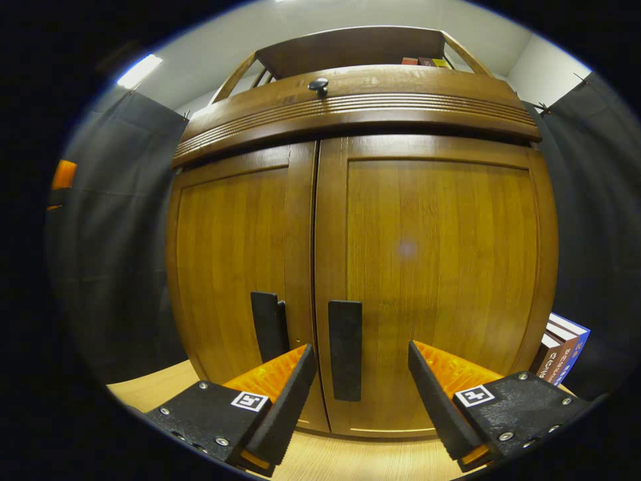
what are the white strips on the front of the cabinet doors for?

the strips are black, not white

closest to cam between the surface at (445,389) and the wooden shoe cabinet near (358,267)?

Closer: the surface at (445,389)

Depth ordering question: the surface at (523,235) in front of the surface at (225,355) relative to the camera?

Yes

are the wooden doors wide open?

no, both doors look shut.

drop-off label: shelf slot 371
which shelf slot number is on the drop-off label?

slot 371

Of the two, the surface at (207,300) and the surface at (321,109), which is closest to the camera?

Going with the surface at (321,109).

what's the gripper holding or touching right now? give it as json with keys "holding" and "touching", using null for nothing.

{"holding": null, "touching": null}

